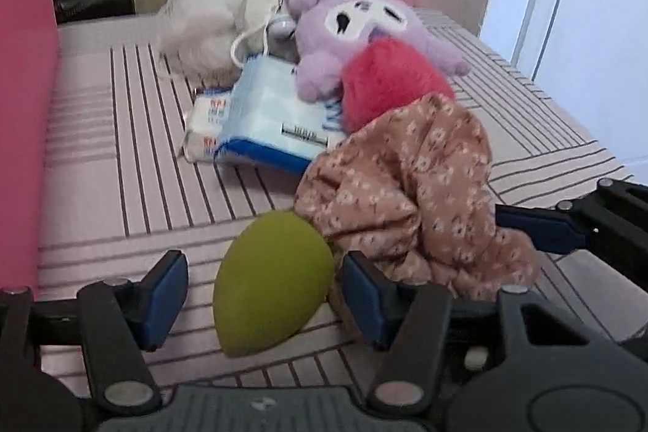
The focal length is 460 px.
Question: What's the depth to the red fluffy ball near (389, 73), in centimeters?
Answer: 20.0

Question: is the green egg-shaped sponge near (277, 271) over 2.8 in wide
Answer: no

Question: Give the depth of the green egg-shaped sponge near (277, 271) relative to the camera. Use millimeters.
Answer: 151

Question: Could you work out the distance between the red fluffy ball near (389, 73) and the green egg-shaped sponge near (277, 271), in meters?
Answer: 0.104

